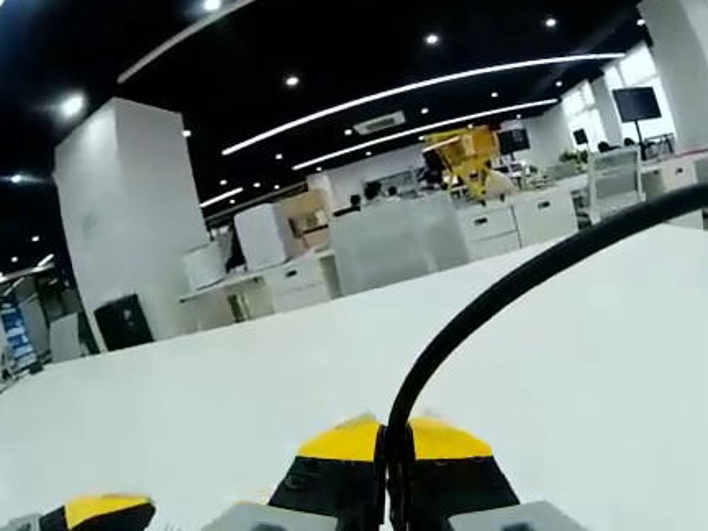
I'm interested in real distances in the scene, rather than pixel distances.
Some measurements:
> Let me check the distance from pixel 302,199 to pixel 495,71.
roughly 375 cm
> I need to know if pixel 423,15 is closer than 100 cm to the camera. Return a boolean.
false
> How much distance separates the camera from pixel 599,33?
327 cm, roughly.
